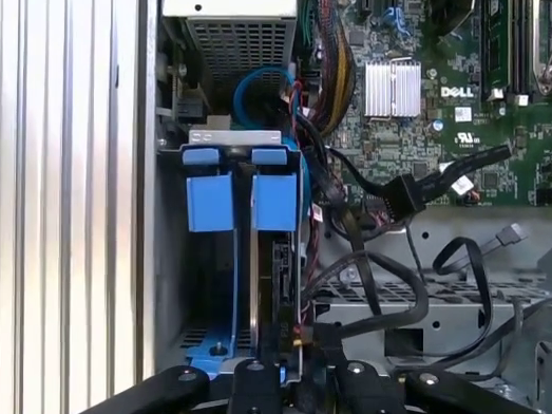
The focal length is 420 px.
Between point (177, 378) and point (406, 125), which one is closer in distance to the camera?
point (177, 378)

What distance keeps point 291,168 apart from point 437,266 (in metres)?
0.175

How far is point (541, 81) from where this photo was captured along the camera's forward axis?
13.43 inches

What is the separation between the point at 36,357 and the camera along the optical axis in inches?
13.77

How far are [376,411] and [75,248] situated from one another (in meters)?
0.327

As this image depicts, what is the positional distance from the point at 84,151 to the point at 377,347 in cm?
28.3

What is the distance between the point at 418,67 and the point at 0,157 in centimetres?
35.8

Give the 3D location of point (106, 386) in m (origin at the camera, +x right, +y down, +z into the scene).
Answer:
(-0.147, 0.154, 0.351)

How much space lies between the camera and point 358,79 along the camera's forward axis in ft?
1.105

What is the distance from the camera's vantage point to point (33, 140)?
13.93 inches

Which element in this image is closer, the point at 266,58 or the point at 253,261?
the point at 253,261

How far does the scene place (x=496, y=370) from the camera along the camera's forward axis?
241 mm

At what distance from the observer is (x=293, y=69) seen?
0.334 m

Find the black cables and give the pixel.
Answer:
(389, 271)

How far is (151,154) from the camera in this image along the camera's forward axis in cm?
18.7

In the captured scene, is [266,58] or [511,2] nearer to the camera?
[266,58]

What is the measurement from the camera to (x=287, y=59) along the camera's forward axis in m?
0.241

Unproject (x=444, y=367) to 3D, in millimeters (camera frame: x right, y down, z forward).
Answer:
(98, 93, 243)
